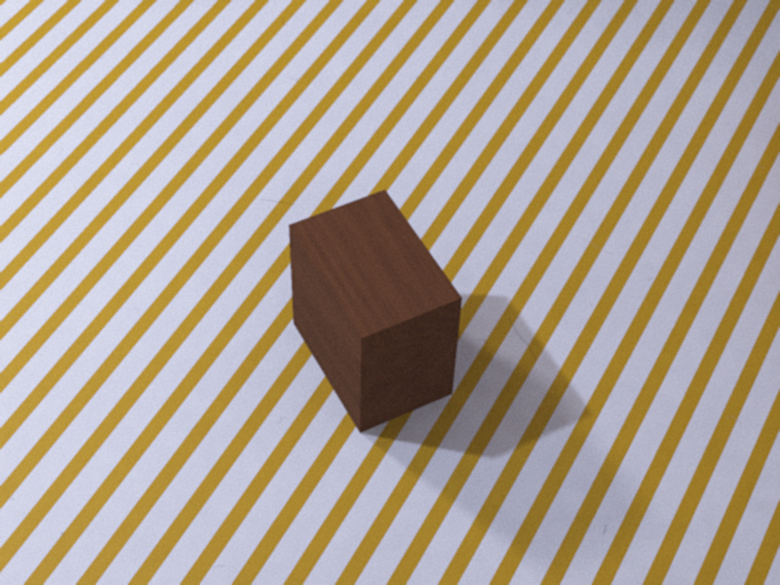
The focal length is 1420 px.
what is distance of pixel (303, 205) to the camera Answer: 43.6 cm
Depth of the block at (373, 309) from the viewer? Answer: 35.7 cm
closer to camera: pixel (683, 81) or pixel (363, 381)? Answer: Pixel (363, 381)
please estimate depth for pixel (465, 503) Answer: 37.1 cm
